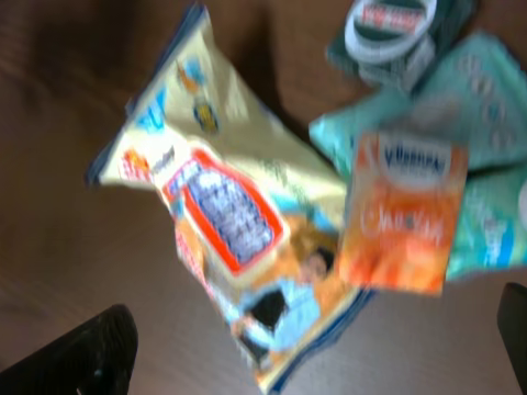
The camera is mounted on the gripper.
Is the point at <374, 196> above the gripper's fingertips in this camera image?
Yes
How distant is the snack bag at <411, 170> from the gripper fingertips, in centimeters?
9.6 centimeters
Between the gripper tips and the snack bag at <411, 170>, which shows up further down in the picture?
The gripper tips
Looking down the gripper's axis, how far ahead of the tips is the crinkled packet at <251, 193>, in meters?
0.126 meters
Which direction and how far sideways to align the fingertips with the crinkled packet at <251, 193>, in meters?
Left 0.034 meters
